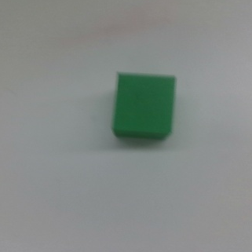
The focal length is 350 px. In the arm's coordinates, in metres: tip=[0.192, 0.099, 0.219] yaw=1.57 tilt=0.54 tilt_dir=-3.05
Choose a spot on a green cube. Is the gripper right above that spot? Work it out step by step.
Green cube: pixel (144, 104)
Spot straight below the gripper: (132, 194)
Gap right in the picture ~ 0.010 m
Gap up in the picture ~ 0.074 m
Picture right, in the arm's axes = (cos(yaw), sin(yaw)) = (cos(1.57), sin(1.57)) = (0.001, 1.000)
Picture up, in the arm's axes = (-sin(yaw), cos(yaw)) = (-1.000, 0.001)
Move = gap right * picture right + gap up * picture up = 0.010 * (0.001, 1.000) + 0.074 * (-1.000, 0.001) = (-0.074, 0.010) m
New position = tip + move = (0.192, 0.099) + (-0.074, 0.010) = (0.118, 0.109) m
Length of the move = sqrt((-0.074)**2 + 0.010**2) = 0.075 m
Lined up (within 0.02 m)? 0.075 >= 0.02, so no
